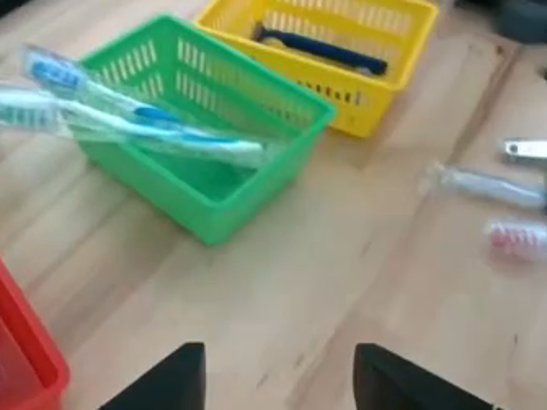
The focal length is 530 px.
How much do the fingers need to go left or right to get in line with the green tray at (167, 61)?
left by 6.0cm
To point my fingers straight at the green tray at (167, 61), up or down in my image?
up
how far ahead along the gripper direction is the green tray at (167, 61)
31.8cm
